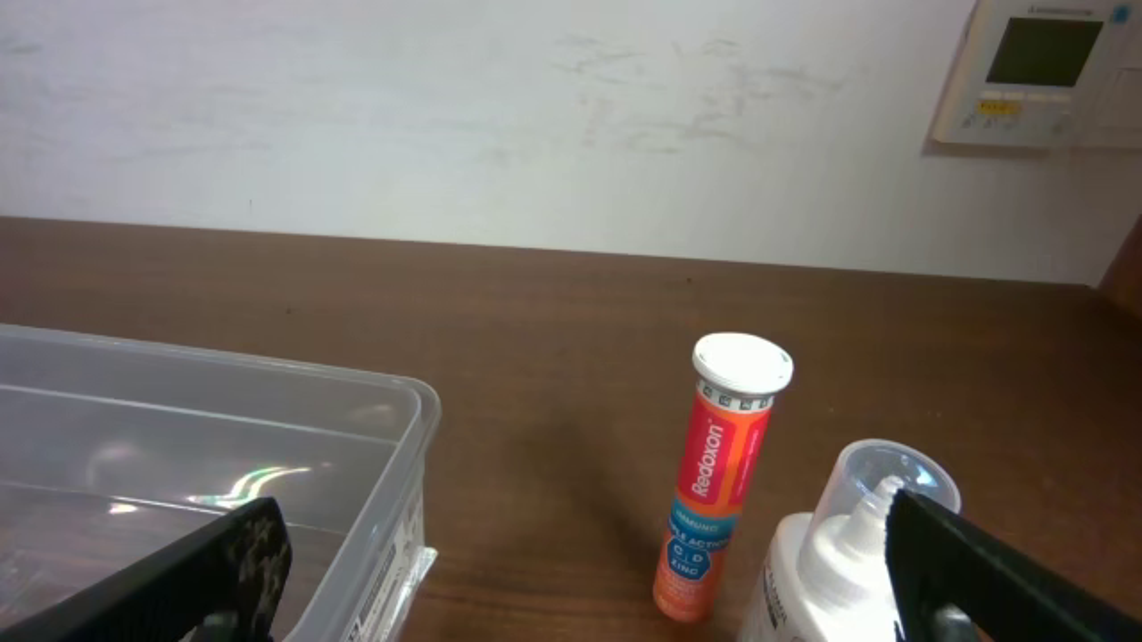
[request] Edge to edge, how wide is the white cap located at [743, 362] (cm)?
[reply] I'd say 3.5 cm.
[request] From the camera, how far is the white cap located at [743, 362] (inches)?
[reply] Looks like 7.8 in.
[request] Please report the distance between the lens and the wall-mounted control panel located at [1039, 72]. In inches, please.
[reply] Somewhere near 19.8 in.
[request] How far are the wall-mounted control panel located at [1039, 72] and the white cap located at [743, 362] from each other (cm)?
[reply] Just about 52.3 cm.
